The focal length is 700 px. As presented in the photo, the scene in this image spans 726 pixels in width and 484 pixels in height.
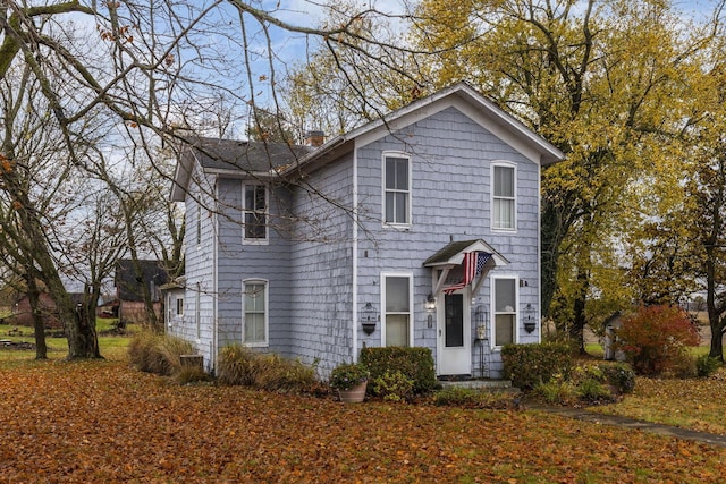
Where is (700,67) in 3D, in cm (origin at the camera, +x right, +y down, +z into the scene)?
(1142, -591, 2384)

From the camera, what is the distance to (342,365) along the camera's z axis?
50.4ft

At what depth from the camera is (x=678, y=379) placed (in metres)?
20.8

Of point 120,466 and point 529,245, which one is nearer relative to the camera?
point 120,466

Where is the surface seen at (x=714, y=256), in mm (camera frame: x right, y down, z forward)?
(12799, 538, 25688)

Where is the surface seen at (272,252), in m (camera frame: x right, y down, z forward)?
(-2.51, 0.28, 19.61)

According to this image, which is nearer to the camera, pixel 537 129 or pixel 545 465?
pixel 545 465

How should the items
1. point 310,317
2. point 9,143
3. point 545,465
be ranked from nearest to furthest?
point 545,465 < point 9,143 < point 310,317

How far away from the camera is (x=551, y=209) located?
23.9m

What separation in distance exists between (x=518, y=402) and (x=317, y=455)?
579 centimetres

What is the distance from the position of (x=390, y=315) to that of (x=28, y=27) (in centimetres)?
1041

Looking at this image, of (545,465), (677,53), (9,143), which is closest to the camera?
(545,465)

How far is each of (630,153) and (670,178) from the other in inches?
59.1

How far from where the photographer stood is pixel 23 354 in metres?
32.2

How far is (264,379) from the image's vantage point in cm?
1672

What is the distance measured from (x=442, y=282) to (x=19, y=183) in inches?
372

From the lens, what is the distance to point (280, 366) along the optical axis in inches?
667

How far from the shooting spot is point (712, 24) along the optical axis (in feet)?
80.2

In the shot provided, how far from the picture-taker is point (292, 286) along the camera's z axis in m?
19.6

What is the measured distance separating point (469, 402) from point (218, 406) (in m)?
5.11

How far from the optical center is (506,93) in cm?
2472

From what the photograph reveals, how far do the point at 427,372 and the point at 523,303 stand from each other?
3.41 m

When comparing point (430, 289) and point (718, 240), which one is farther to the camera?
point (718, 240)
